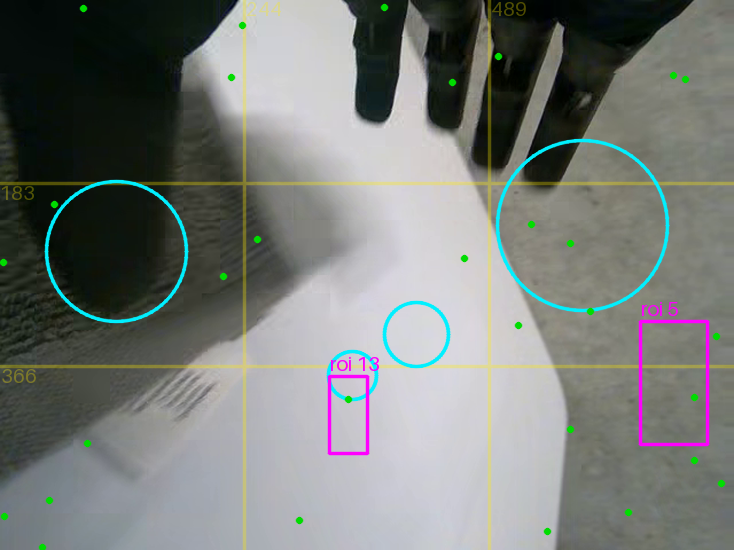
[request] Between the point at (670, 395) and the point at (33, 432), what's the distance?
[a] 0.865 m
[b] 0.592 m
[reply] b
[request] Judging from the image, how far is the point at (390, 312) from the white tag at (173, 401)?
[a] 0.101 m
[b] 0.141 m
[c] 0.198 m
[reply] b
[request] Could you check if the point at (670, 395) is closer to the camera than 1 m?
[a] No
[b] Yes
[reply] b
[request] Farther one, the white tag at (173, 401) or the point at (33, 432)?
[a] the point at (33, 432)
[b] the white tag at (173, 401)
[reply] b
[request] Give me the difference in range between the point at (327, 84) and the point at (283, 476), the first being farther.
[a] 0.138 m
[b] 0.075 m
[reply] a
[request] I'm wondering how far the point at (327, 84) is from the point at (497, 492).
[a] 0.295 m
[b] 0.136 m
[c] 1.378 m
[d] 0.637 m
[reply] a
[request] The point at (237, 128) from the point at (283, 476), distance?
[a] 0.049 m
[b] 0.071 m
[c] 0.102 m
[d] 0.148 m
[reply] d
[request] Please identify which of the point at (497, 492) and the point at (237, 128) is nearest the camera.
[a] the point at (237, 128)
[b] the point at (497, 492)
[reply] a
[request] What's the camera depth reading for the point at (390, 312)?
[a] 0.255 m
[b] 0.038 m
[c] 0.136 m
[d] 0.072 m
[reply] a
